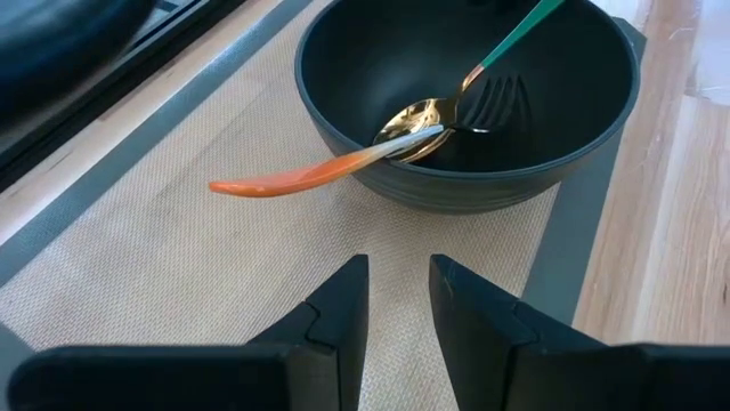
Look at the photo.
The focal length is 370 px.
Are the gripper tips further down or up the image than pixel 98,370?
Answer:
up
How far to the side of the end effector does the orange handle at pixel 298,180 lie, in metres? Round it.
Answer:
0.03 to the left
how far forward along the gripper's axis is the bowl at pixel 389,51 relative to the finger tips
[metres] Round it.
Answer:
0.15
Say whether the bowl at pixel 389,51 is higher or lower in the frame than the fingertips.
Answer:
higher
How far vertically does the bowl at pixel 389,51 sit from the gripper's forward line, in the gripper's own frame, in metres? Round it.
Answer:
0.07 up
